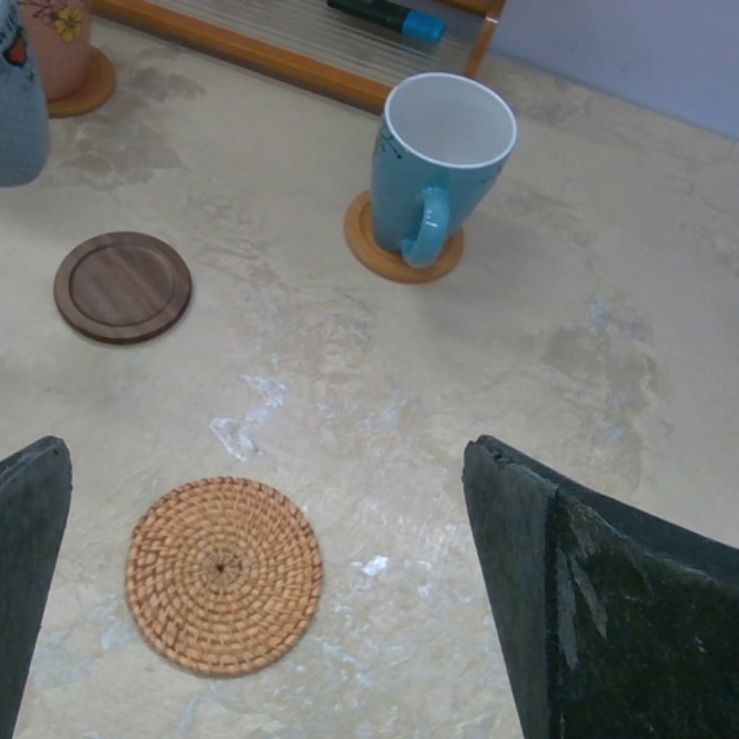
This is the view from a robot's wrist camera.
[INFO] the small grey-blue cup at (x=464, y=111) width, estimated: 2.8 inches
[INFO] the dark brown coaster at (x=123, y=285) width, estimated: 3.5 inches
[INFO] the tan coaster at (x=222, y=565) width, estimated: 4.2 inches
[INFO] closer to viewer the small grey-blue cup at (x=464, y=111) vs the tan coaster at (x=222, y=565): the tan coaster
[INFO] longest side of the small grey-blue cup at (x=464, y=111): 4.6 inches
[INFO] depth of the dark brown coaster at (x=123, y=285): 17.5 inches
